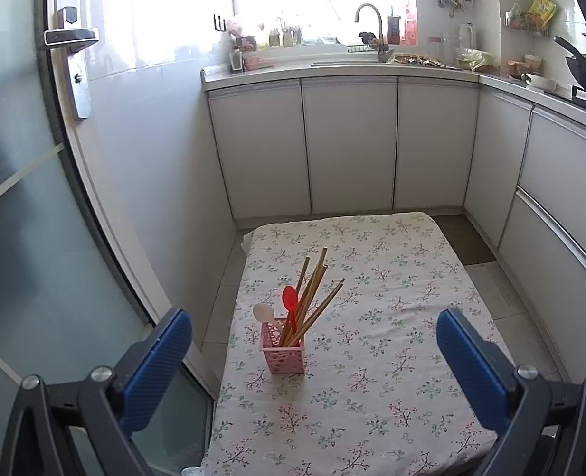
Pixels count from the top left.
1. Where along the depth axis is the pink perforated plastic holder @ (284,350), counting from the camera? Reply in plain English.
About 45.3 centimetres.
2. distance from camera to the low rectangular desk @ (374,428)? Reply in plain English.
About 40.2 centimetres.
3. Guess how far the white floral-print cloth @ (398,310) is from the lens. Reply in plain English.
Close to 60.4 centimetres.
4. Give an estimate of the distance between the low rectangular desk @ (374,428) and the white floral-print cloth @ (398,310). Reply in plain English.
Estimated: 27.7 centimetres.
5. How much distance separates the camera from the surface at (553,227)? Reply in plain English.
I'd estimate 63.9 centimetres.
6. Find out if the surface at (239,402) is farther than 30 centimetres from the camera
yes
7. how far away is the pink perforated plastic holder @ (284,350) from the surface at (239,402)
Reply in plain English.
Close to 14.5 centimetres.
